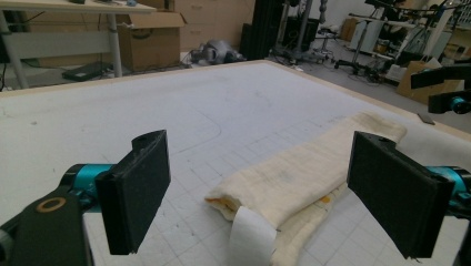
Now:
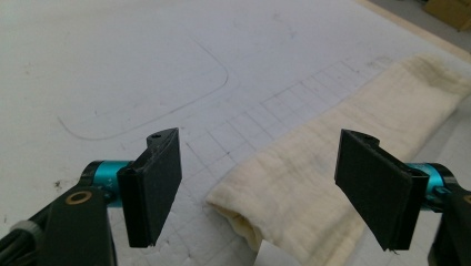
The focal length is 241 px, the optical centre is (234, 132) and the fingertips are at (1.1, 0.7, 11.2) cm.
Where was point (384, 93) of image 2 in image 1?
[337, 135]
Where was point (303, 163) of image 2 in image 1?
[274, 175]
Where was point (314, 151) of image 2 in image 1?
[282, 168]
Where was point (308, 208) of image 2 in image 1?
[277, 201]
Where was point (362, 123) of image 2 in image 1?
[318, 152]
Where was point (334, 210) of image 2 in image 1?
[296, 200]
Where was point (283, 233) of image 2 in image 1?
[258, 212]
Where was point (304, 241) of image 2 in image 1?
[273, 217]
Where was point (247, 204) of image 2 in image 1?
[231, 192]
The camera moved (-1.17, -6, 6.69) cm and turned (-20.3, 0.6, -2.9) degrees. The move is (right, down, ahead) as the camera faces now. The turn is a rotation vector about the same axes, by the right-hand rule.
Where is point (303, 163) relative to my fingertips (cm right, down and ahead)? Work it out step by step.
Match in image 1: (274, 175)
Lens distortion: small
Without the rotation = (274, 175) rotated by (20.3, -0.6, 2.9) degrees = (271, 91)
Disparity in y = 91 - 163 = -72 px
Pixels from centre = 91 - 132 = -41 px
Depth = (focal length * move down - pixels from centre * move ahead) / disparity = (241 * (-6) - (-41) * 6.69) / (-72) = (-1446 - (-274.29)) / (-72) = -1171.71 / (-72) = 16.3 cm
Right of the camera = (x - centre x) * depth / focal length = (303 - 234) * 16.3 / 241 = 4.7 cm
Down from the camera = (y - centre y) * depth / focal length = (163 - 132) * 16.3 / 241 = 2.1 cm
From the fingertips = (right, down, depth) - fingertips = (4.7, 2.1, 16.3) - (1.1, 0.7, 11.2) = (3.6, 1.4, 5.1) cm
Is that point where the fingertips would close? no
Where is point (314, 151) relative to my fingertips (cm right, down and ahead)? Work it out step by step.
Match in image 1: (282, 168)
Lens distortion: small
Without the rotation = (282, 168) rotated by (20.3, -0.6, 2.9) degrees = (280, 84)
Disparity in y = 84 - 151 = -67 px
Pixels from centre = 84 - 132 = -48 px
Depth = (focal length * move down - pixels from centre * move ahead) / disparity = (241 * (-6) - (-48) * 6.69) / (-67) = (-1446 - (-321.12)) / (-67) = -1124.88 / (-67) = 16.8 cm
Right of the camera = (x - centre x) * depth / focal length = (314 - 234) * 16.8 / 241 = 5.6 cm
Down from the camera = (y - centre y) * depth / focal length = (151 - 132) * 16.8 / 241 = 1.3 cm
From the fingertips = (right, down, depth) - fingertips = (5.6, 1.3, 16.8) - (1.1, 0.7, 11.2) = (4.5, 0.6, 5.6) cm
Is that point where the fingertips would close? no
